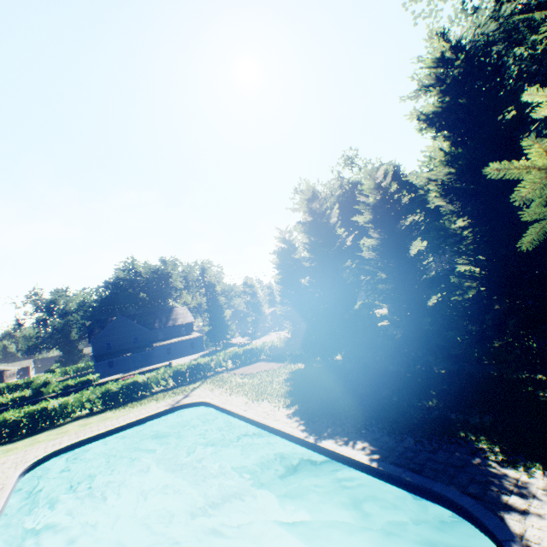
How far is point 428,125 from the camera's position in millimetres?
13273

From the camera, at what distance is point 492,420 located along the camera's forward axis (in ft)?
30.5

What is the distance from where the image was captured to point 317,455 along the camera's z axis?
1027cm

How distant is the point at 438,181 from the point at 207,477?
19.7 m

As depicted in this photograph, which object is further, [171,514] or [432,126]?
[432,126]

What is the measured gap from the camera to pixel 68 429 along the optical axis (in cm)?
1945

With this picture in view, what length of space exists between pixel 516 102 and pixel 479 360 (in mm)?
12667

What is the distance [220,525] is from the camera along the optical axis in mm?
10578

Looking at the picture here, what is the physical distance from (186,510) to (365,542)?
26.2 ft

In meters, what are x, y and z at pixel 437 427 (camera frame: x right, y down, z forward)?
(5.75, 5.42, 9.60)

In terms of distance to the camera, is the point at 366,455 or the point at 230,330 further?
the point at 230,330

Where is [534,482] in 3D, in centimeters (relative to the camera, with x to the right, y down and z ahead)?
(609, 488, 638)

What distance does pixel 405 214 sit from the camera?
52.1 feet

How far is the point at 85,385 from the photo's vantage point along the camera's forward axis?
120ft

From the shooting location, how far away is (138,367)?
54812mm

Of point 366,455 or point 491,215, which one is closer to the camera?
point 366,455

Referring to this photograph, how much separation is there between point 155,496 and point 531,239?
60.2ft

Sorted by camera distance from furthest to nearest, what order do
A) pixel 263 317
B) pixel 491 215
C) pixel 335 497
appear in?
pixel 263 317 → pixel 491 215 → pixel 335 497

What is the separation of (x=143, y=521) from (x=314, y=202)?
2054 centimetres

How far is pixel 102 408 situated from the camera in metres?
23.7

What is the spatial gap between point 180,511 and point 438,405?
39.5ft

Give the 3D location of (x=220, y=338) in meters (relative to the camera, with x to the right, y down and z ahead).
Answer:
(-11.48, 14.10, 59.75)

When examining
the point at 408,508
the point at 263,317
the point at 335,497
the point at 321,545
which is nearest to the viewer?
the point at 408,508
